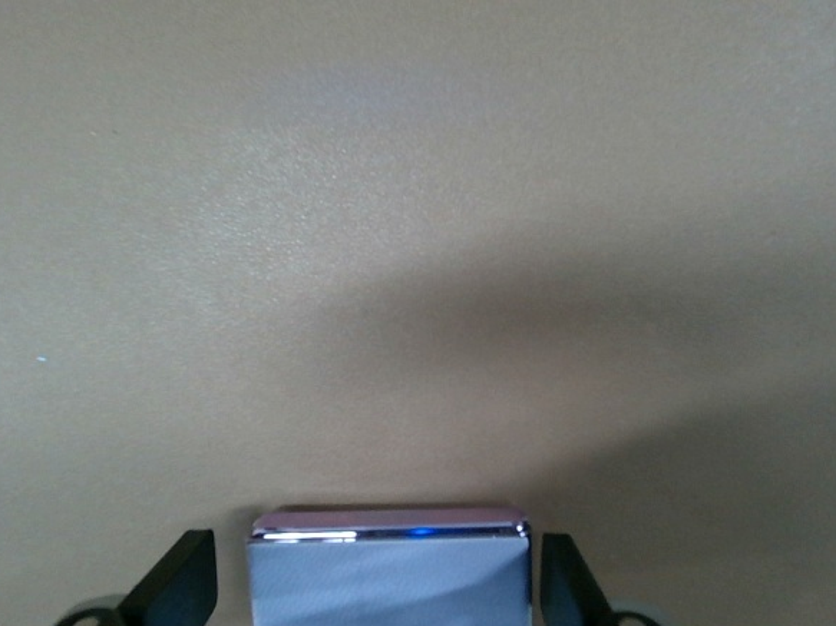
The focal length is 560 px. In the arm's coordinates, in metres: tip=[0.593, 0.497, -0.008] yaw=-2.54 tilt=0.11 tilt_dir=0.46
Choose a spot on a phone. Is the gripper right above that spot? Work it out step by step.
Phone: at (389, 602)
Where the gripper would land: (384, 547)
Offset right in the image ≈ 0.005 m
Offset up in the image ≈ -0.006 m
Image right, in the arm's axes = (cos(yaw), sin(yaw)) = (cos(-2.54), sin(-2.54)) = (-0.824, -0.566)
Image up, in the arm's axes = (-sin(yaw), cos(yaw)) = (0.566, -0.824)
Move = offset right · image right + offset up · image up = 0.005 · (-0.824, -0.566) + (-0.006) · (0.566, -0.824) = (-0.008, 0.002) m
New position = tip + move = (0.593, 0.497) + (-0.008, 0.002) = (0.585, 0.499) m
Length of the move = √((-0.008)² + 0.002²) = 0.008 m
Lined up (within 0.02 m)? 0.008 < 0.02, so yes
